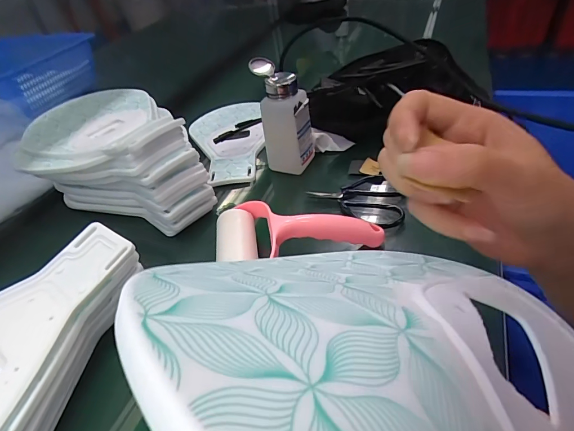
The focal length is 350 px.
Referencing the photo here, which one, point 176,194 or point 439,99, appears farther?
point 176,194

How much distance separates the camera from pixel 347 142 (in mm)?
542

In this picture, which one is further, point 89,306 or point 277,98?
point 277,98

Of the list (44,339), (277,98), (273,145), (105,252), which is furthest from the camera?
(273,145)

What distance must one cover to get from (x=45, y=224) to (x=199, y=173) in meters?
0.268

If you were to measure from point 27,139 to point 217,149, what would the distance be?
251 millimetres

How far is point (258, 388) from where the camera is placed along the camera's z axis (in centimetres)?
6.2

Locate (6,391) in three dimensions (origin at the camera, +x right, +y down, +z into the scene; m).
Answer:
(-0.204, 0.128, 0.248)

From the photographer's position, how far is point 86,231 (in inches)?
13.59

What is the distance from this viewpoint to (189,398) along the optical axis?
55 millimetres

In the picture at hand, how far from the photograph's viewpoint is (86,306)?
0.301 m

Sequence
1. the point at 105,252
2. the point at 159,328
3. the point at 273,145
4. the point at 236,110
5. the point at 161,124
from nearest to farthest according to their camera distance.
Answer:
the point at 159,328, the point at 105,252, the point at 161,124, the point at 273,145, the point at 236,110

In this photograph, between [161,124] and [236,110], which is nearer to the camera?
[161,124]

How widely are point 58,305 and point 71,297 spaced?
13 mm

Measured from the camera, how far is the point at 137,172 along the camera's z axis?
0.365 metres

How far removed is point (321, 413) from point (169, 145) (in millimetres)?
361

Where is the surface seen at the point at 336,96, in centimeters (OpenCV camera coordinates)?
(7.1, -17.3, 51.0)

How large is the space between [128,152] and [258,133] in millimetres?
264

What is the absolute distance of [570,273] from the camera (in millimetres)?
200

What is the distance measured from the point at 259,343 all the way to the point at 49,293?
0.318 meters

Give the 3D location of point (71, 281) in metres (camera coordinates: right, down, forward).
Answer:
(-0.197, 0.060, 0.313)

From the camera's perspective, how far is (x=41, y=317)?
294mm

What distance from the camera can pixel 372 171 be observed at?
18.81 inches
